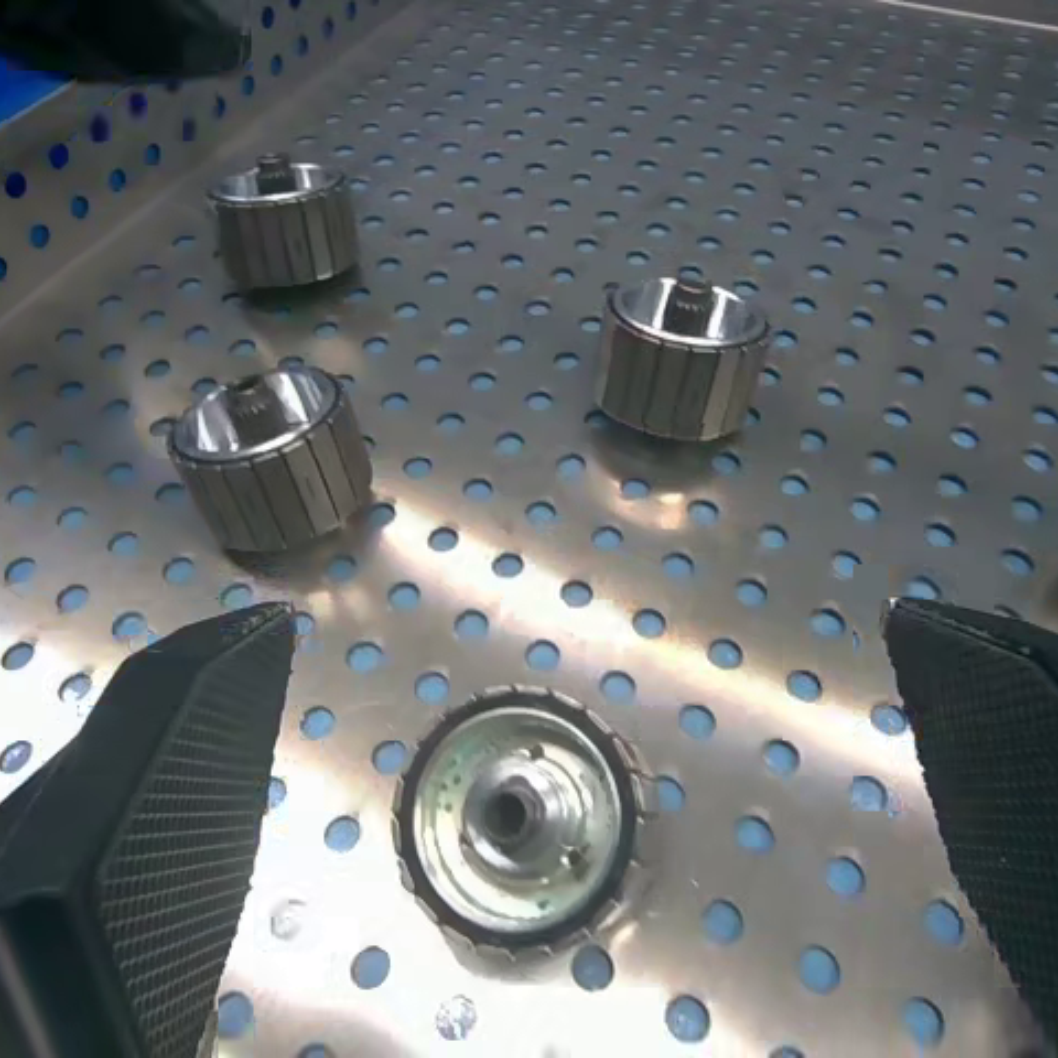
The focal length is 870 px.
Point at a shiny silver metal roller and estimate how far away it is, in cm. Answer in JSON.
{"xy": [287, 232], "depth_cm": 22.9}
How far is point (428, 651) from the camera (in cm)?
17.7
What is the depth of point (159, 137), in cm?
27.5
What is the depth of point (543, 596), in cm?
18.4
